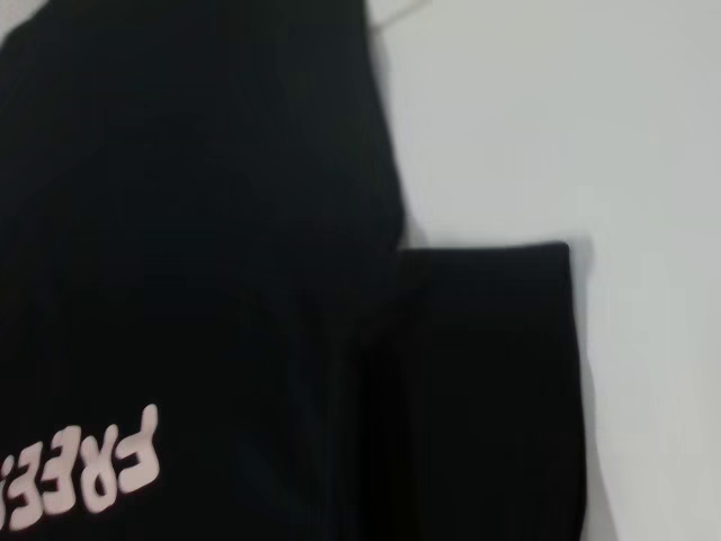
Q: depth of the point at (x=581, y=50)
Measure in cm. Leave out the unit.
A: 30.9
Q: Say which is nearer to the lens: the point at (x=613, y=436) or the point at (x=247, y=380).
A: point at (x=613, y=436)
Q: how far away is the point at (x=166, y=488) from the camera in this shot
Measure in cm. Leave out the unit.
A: 37.8
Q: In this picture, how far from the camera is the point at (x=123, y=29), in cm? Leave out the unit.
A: 56.9
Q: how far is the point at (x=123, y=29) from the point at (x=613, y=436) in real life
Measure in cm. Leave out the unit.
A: 50.3
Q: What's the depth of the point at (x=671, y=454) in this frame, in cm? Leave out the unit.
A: 23.9
